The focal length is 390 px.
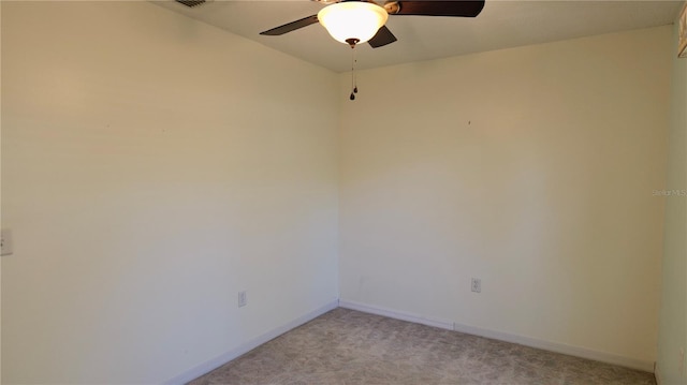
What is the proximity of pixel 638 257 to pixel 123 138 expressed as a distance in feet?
11.6

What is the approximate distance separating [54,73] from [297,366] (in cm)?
236

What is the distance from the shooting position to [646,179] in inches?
109

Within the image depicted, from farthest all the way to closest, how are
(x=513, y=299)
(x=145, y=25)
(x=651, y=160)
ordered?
(x=513, y=299), (x=651, y=160), (x=145, y=25)

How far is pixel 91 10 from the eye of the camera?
2064mm

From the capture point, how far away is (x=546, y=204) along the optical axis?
310cm

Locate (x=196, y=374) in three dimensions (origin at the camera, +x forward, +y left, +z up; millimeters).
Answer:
(2676, 1015, -1265)

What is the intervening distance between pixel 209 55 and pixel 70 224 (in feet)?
4.64

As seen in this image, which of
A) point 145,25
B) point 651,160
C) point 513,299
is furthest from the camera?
point 513,299

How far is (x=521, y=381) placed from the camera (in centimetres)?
266

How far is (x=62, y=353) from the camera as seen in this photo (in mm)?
2008

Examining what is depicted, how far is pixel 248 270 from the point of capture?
3.09 meters

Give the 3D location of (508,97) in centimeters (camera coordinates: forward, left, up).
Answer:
(322, -138, 80)

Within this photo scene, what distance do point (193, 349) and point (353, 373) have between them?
1130 mm

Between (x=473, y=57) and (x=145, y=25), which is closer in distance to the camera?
(x=145, y=25)

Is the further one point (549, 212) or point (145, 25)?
point (549, 212)

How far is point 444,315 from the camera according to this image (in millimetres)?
3578

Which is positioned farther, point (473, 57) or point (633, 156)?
point (473, 57)

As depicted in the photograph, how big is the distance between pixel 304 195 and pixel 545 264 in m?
2.15

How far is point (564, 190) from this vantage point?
9.95 ft

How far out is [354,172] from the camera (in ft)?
13.3

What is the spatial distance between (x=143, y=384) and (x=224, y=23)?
2403 millimetres

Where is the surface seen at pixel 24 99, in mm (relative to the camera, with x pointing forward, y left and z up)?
(1843, 1524, 446)
